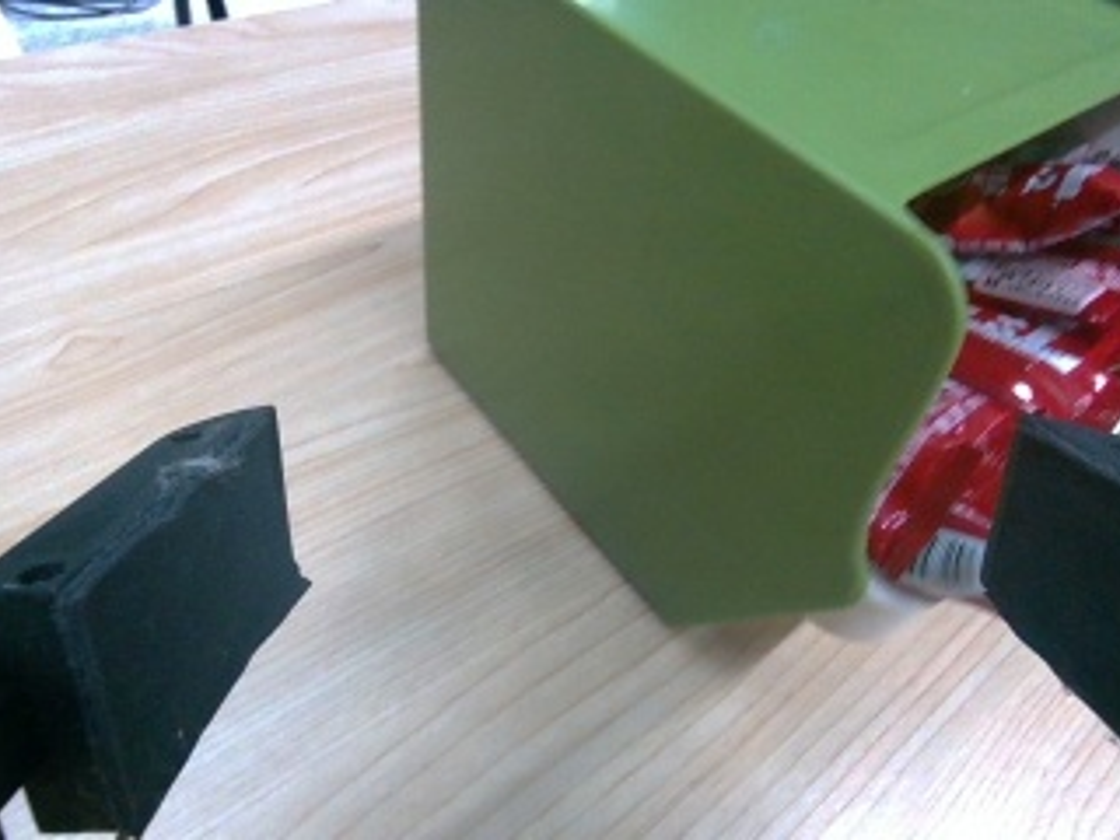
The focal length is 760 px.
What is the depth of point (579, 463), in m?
0.197
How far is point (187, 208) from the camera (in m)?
0.282
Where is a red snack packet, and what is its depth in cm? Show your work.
Pixel: (1016, 208)
Endpoints: (1030, 167), (1035, 251)
Apparent size = √((1035 - 1030)² + (251 - 167)²) = 84 px
Physical size ≈ 1.9 cm
Depth = focal length × physical size / apparent size = 760 × 1.9 / 84 = 17.2 cm
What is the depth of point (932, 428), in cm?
14.0
